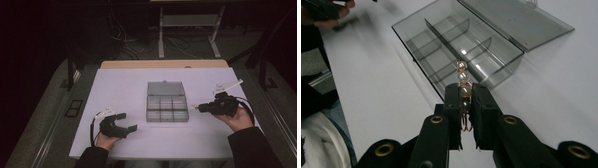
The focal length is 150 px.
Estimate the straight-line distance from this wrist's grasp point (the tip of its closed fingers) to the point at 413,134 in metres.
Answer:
0.135

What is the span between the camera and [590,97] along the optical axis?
7.83 inches

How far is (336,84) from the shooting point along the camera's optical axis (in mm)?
281

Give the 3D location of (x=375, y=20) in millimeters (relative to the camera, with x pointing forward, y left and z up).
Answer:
(357, 174, 151)

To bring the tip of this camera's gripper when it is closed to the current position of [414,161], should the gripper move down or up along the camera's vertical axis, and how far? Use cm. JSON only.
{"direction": "down", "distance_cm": 1.7}

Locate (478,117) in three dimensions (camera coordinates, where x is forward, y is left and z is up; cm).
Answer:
(7.5, -1.4, -1.7)

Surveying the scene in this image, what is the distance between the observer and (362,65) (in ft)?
0.965

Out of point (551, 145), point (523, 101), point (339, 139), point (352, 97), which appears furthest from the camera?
point (339, 139)

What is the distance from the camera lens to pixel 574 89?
0.207 metres

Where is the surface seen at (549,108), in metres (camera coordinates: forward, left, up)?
(0.200, -0.133, -0.033)

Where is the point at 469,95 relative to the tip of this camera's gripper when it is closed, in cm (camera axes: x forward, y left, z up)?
(-2.2, -0.3, 0.0)

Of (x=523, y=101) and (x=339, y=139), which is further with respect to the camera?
(x=339, y=139)

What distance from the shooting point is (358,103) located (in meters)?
0.255

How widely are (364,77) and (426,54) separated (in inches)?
4.75

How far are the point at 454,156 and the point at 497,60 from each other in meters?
0.157

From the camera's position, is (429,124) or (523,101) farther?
(523,101)

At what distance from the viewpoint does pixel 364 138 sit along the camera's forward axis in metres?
0.223

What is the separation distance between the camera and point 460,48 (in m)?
0.270

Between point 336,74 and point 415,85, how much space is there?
170mm

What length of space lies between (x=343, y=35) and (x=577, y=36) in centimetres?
46.6

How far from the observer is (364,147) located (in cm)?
21.8

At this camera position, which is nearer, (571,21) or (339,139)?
(571,21)

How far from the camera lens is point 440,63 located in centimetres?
26.1

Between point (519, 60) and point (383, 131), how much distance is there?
0.708ft

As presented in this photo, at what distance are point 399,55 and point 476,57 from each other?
0.476 feet

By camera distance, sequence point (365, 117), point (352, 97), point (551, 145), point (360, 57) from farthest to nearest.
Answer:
point (360, 57), point (352, 97), point (365, 117), point (551, 145)

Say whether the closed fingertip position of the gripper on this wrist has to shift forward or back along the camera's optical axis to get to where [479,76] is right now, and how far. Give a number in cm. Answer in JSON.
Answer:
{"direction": "forward", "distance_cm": 12.5}
